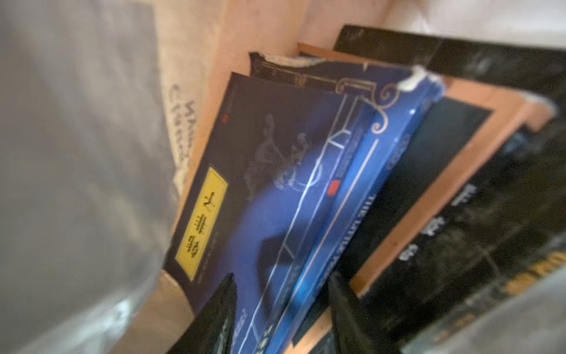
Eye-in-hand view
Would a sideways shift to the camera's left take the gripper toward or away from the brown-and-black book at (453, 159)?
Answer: Away from.
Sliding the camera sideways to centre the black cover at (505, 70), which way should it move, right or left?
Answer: Right.
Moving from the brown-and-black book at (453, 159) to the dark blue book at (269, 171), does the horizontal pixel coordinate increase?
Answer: No.
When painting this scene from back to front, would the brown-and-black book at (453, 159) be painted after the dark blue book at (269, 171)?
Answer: Yes.
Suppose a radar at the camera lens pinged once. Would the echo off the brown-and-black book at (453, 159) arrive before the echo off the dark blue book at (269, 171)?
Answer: Yes.
